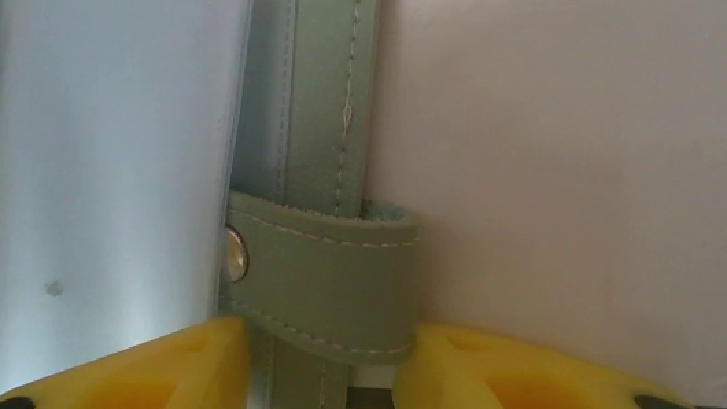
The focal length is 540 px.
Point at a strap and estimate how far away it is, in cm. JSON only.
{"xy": [328, 283], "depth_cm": 8.0}
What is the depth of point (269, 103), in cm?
9.1
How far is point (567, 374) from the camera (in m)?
0.07
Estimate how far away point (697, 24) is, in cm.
7.4
